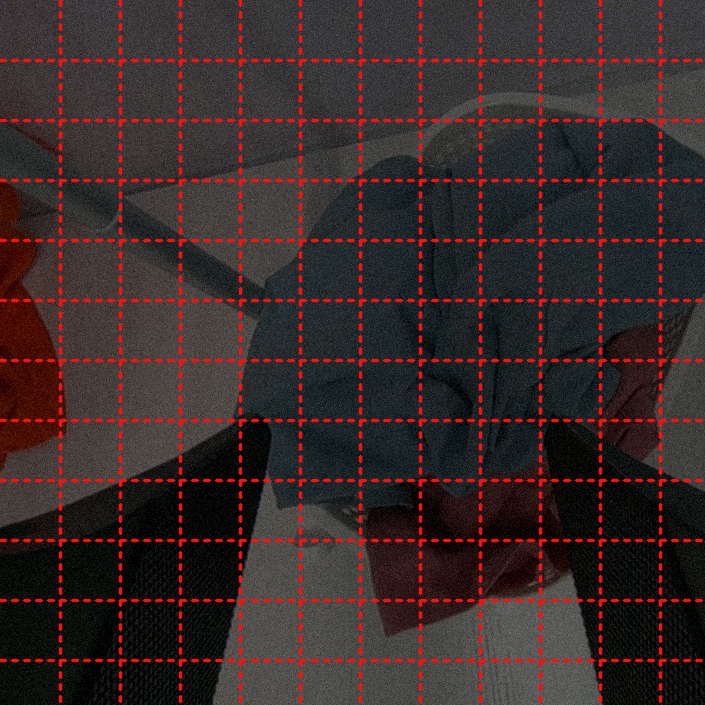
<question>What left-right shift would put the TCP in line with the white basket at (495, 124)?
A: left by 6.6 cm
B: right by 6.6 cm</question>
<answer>B</answer>
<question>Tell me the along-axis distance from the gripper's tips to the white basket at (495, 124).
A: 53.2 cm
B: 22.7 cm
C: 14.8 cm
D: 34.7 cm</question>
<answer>D</answer>
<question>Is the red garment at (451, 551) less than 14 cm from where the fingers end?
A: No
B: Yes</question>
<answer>A</answer>
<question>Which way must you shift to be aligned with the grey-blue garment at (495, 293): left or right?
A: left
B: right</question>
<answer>B</answer>
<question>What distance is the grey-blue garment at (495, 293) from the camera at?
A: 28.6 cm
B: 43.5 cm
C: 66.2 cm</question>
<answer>A</answer>
